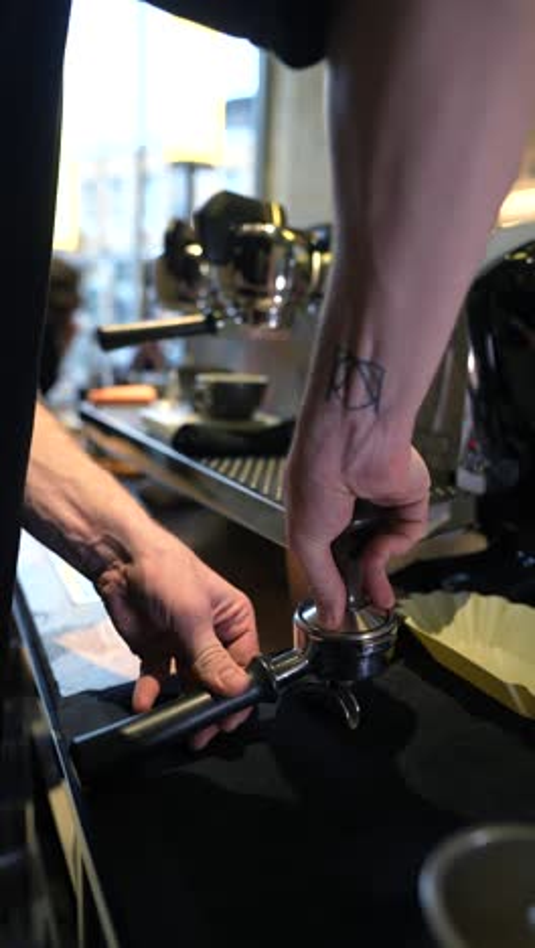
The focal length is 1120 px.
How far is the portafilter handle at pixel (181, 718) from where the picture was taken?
0.693 metres, roughly.

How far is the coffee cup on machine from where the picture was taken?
1.354 metres, roughly.

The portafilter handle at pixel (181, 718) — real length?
Roughly 0.156 metres at its longest.

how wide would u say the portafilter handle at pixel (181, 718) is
About 0.024 metres.

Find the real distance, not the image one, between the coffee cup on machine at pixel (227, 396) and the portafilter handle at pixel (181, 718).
Around 0.705 metres, point to point.

